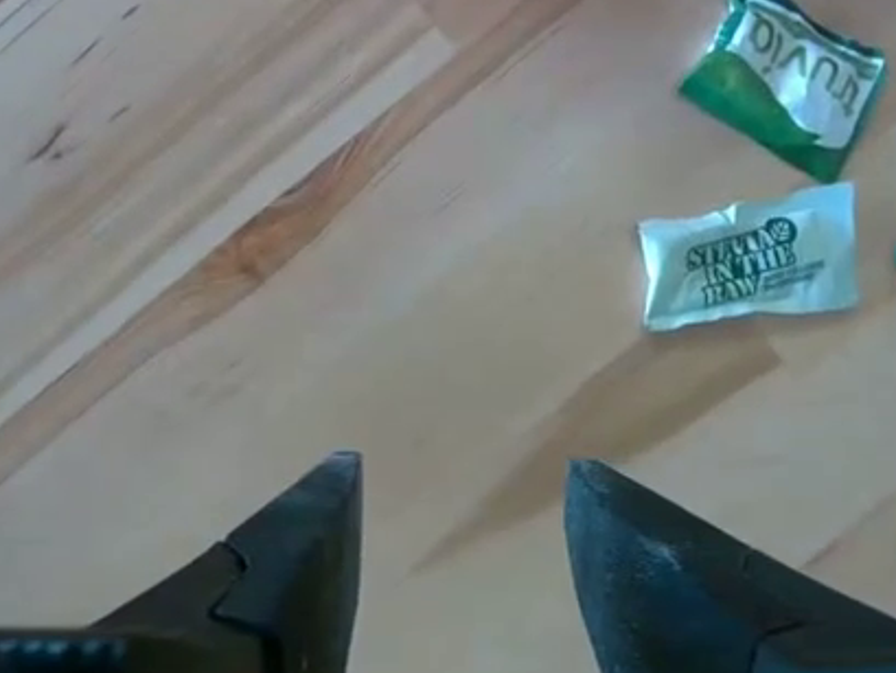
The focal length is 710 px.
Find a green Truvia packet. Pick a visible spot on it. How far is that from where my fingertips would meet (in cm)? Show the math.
Where the fingertips would meet: at (474, 494), depth: about 11.0 cm
Green Truvia packet: at (785, 77), depth: about 19.3 cm
Ahead = object depth - fingertip depth = 19.3 - 11.0 = 8.3 cm
Right of the fingertips: about 9.3 cm
Down from the fingertips: about -9.9 cm
Straight-line distance = sqrt(ahead^2 + right^2 + down^2) = sqrt(8.3^2 + 9.3^2 + (-9.9)^2) = 15.9 cm
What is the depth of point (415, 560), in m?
0.200
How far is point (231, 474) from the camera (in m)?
0.197
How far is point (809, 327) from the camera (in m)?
0.200
